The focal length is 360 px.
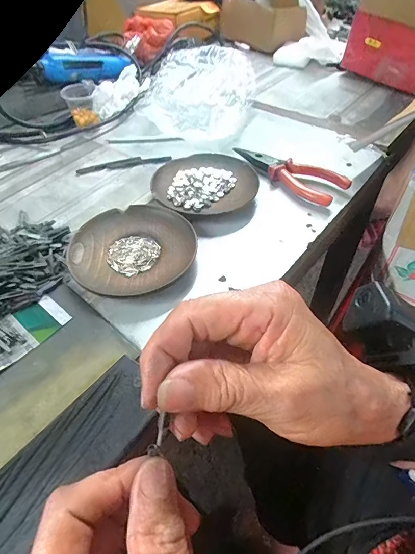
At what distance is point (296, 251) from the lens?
34.7 centimetres

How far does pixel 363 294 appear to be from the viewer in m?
0.213

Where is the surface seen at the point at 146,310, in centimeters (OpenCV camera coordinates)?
(-5.0, 2.8, 30.0)

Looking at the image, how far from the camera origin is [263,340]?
0.514 ft

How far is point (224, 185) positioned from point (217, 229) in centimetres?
6.3

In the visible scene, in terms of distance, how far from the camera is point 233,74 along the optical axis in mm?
521

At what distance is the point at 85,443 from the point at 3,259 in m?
0.182

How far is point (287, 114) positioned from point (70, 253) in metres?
0.395

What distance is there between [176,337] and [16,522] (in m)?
0.145

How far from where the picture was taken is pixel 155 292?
0.313 meters

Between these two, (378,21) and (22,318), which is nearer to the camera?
(22,318)

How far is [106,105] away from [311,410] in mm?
527

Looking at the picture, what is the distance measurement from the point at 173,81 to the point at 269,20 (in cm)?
34.2

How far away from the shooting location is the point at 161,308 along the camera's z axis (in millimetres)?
301

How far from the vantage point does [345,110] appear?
1.804 ft

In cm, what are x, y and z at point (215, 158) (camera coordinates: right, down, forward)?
(1.0, -14.1, 43.3)

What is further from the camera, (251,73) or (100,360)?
(251,73)

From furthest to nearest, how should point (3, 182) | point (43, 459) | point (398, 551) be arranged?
point (3, 182)
point (398, 551)
point (43, 459)

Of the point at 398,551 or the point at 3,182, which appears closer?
the point at 398,551

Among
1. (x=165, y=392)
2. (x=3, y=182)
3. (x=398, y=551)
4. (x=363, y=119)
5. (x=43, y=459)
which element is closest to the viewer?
(x=165, y=392)

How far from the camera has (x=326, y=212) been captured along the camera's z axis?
38.4cm

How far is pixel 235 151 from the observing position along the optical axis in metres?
0.453

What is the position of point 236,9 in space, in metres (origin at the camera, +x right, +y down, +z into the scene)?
(0.057, -0.522, 0.709)
